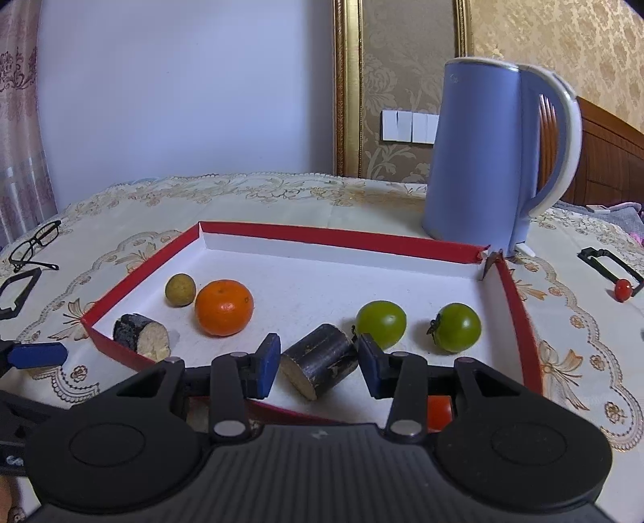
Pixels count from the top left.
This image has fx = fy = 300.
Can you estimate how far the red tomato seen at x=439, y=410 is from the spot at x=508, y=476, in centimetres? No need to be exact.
Approximately 10 centimetres
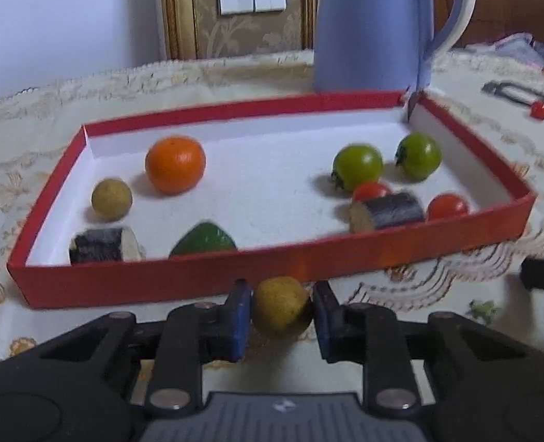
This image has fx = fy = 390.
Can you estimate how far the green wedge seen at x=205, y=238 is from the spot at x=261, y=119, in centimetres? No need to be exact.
Approximately 17 centimetres
